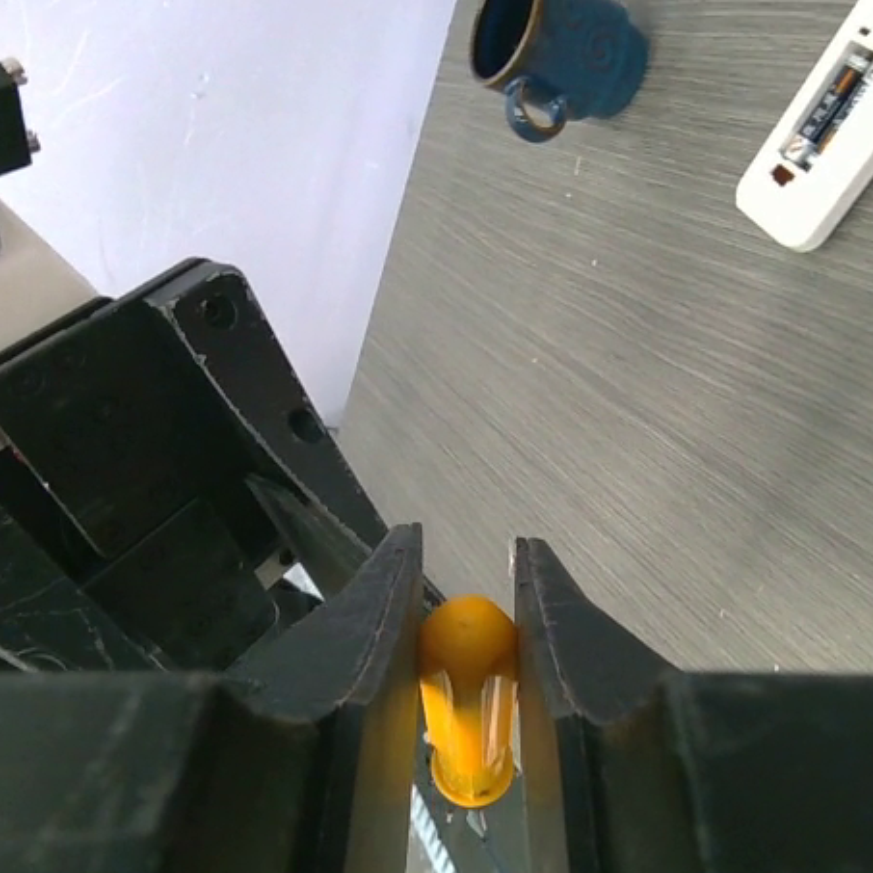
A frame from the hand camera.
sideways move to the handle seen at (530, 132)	2.5 centimeters to the right
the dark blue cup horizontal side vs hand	right
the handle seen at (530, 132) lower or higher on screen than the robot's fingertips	higher
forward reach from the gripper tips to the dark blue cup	31.1 centimeters
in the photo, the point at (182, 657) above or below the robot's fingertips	below
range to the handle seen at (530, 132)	39.0 centimeters
